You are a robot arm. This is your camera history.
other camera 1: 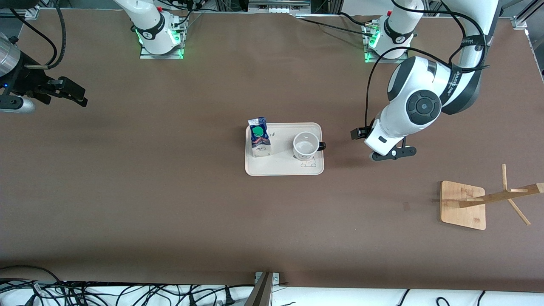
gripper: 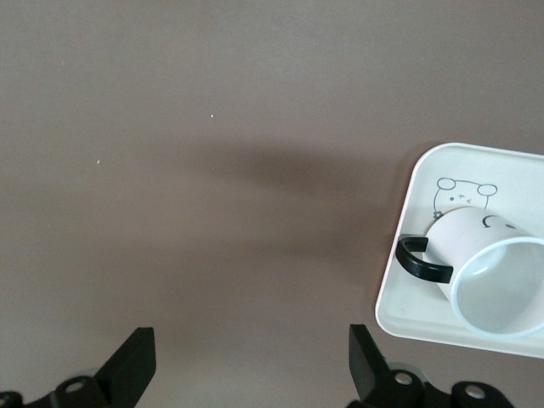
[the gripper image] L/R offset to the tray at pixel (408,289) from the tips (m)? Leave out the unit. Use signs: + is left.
-0.156
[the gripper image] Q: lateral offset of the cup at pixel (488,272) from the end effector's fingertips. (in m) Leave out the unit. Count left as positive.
-0.236
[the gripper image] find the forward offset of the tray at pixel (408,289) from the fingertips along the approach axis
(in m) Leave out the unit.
0.191
